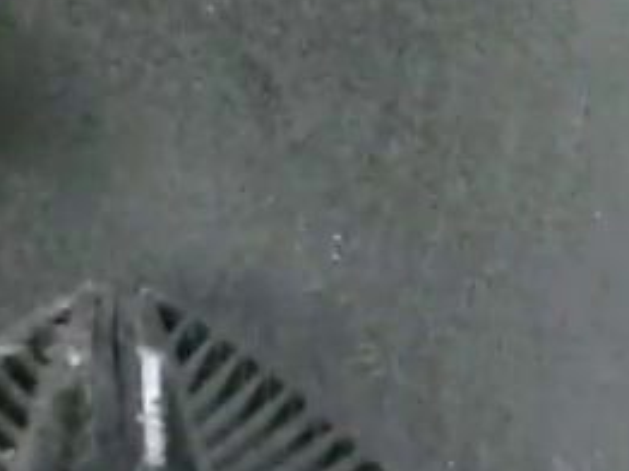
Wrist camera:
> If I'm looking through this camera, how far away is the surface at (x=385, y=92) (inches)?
6.5 in
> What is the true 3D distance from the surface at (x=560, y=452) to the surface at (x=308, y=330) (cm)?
4.4 cm
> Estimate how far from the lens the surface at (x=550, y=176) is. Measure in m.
0.177 m
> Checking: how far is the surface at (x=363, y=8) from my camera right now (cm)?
16.5 cm
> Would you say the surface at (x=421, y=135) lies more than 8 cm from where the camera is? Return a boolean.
true
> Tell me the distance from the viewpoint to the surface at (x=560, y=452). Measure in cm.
17.1 cm
